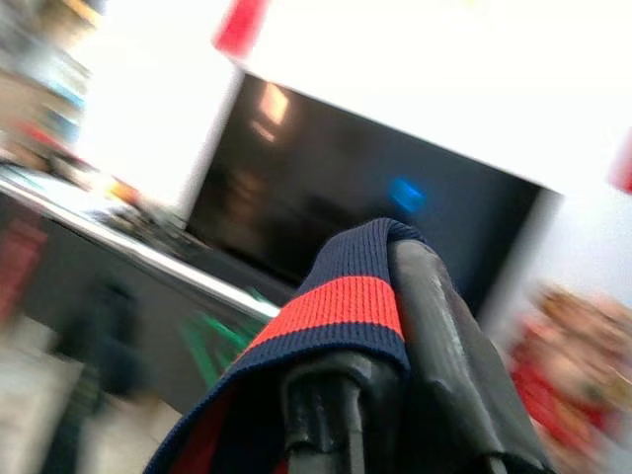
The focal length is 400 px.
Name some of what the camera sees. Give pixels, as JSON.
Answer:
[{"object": "navy garment", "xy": [336, 326]}]

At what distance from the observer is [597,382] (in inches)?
37.13

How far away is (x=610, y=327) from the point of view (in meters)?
0.945

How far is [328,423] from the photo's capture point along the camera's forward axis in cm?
6.9

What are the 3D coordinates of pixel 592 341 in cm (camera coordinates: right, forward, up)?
(65.9, 96.0, -26.0)

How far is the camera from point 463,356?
0.077 m

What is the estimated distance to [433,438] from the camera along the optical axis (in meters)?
0.070

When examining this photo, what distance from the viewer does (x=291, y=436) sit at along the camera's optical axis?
0.069 metres

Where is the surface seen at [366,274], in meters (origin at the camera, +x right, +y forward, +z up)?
(0.008, 0.068, -0.007)

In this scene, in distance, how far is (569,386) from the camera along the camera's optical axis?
3.116 ft

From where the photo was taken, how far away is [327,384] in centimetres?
7.1
